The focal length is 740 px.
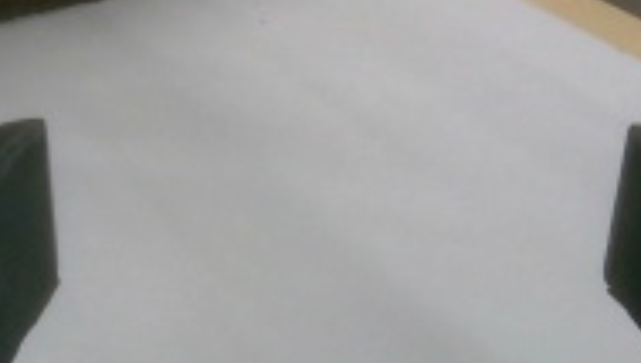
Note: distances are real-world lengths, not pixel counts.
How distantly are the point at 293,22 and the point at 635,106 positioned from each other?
0.20 meters

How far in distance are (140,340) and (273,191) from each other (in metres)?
0.09

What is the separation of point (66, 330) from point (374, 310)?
0.11 m

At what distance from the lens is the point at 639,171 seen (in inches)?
3.87

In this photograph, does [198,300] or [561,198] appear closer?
[198,300]

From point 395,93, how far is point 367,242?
110 mm

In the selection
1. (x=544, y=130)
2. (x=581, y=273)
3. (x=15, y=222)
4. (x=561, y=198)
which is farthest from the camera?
(x=544, y=130)

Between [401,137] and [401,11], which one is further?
[401,11]

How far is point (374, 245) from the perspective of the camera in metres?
0.31

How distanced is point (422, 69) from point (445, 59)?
0.81 inches

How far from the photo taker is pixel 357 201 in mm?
329

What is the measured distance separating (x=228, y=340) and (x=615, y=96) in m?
0.27

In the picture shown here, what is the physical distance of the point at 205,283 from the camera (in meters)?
0.28

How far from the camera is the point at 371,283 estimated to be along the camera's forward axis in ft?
0.97

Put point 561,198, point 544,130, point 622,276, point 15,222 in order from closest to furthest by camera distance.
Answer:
point 15,222, point 622,276, point 561,198, point 544,130

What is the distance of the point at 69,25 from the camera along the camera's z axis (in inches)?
15.59

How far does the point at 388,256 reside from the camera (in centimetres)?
30.7

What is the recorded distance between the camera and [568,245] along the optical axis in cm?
32.9

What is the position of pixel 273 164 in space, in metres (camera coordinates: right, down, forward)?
(-0.022, -0.008, 0.338)

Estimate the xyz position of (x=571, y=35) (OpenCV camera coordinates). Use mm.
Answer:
(157, -92, 469)

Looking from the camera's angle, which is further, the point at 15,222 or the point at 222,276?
the point at 222,276

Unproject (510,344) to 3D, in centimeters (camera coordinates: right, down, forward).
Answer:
(6.9, 5.9, 28.5)

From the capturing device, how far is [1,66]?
14.15 inches
